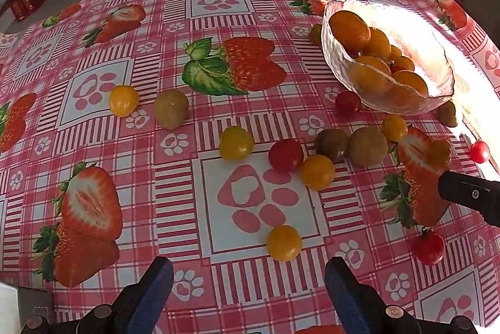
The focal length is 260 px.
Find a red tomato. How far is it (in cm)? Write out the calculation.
Location: (286, 153)
Opposite edges: (269, 159), (303, 153)
Size in pixels = √((303 − 269)² + (159 − 153)²) = 35 px
True size ≈ 2.1 cm
Distance from the camera = focal length × true size / size in pixels = 260 × 2.1 / 35 = 15.6 cm
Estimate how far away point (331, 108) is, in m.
0.180
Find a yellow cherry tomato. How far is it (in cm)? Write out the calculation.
Location: (235, 144)
Opposite edges: (219, 143), (254, 143)
Size in pixels = 254 − 219 = 35 px
True size ≈ 2.1 cm
Distance from the camera = focal length × true size / size in pixels = 260 × 2.1 / 35 = 15.6 cm
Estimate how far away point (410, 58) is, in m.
0.194
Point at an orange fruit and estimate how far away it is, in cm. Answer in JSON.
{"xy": [348, 26], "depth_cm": 15.3}
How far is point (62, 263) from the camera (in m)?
0.133
